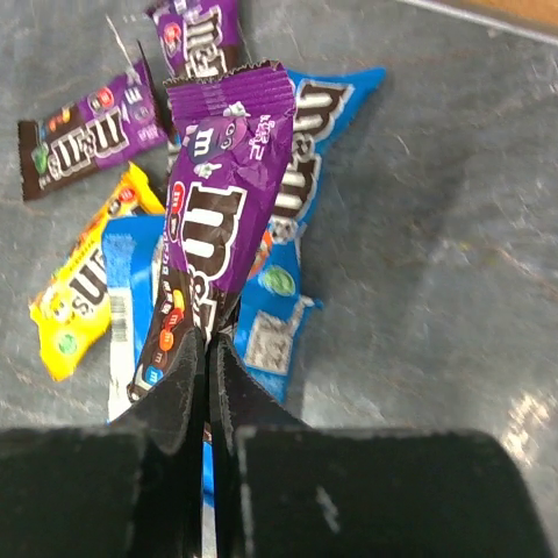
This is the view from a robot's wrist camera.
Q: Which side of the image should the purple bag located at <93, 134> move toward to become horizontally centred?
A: right
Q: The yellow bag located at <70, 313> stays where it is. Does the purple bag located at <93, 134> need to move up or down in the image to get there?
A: down
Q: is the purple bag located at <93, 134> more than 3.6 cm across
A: yes
